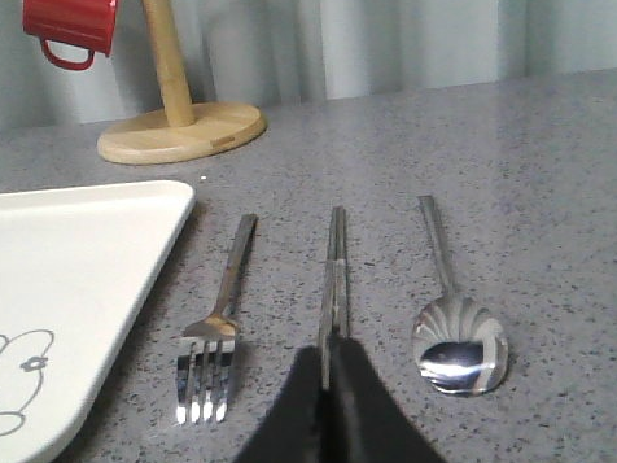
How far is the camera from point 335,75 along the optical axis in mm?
646

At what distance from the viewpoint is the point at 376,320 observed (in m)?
0.290

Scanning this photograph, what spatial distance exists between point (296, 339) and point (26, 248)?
207 mm

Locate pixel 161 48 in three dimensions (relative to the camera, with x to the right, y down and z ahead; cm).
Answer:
(-12.5, -15.6, 54.4)

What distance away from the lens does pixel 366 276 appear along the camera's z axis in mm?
324

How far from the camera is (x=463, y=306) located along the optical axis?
0.270 metres

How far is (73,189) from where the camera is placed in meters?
0.447

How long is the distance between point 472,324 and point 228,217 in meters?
0.199

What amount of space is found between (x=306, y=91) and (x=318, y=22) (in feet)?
0.232

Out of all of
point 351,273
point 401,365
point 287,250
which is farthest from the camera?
point 287,250

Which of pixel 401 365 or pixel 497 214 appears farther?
pixel 497 214

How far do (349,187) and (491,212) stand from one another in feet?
0.334

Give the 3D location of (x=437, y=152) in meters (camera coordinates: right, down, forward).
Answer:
(0.097, -0.059, 0.475)

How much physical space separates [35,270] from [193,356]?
0.159 m

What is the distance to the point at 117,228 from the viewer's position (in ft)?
1.346

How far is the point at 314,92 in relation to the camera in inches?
26.05

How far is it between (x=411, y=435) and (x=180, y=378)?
185 millimetres

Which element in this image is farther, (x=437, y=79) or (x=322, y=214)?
(x=437, y=79)

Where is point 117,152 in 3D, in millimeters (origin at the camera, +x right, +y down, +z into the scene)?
(-159, -66, 534)

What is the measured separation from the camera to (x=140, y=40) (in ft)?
2.122

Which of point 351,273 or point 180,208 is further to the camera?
point 180,208

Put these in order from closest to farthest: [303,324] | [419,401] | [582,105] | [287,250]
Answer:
[419,401] → [303,324] → [287,250] → [582,105]

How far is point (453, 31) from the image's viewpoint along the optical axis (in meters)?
0.624
